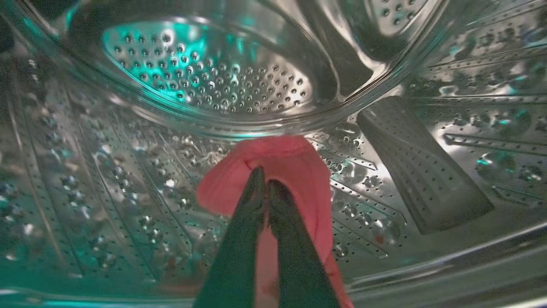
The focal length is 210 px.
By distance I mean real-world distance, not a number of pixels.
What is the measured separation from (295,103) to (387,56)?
0.468ft

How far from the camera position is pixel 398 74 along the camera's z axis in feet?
0.967

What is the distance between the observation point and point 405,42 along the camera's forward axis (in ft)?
0.879

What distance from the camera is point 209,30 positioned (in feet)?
0.903

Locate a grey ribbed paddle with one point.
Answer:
(421, 171)

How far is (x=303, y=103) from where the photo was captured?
336mm

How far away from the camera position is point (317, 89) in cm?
32.7

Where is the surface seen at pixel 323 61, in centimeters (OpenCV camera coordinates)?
(7.5, -12.8, 30.4)

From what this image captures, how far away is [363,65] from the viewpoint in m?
0.299

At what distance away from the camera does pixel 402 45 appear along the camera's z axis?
0.890ft

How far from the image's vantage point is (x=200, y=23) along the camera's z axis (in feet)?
0.885

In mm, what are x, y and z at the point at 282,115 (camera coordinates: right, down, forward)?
(17, -55, 347)

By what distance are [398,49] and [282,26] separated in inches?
6.19

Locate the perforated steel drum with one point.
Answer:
(127,171)
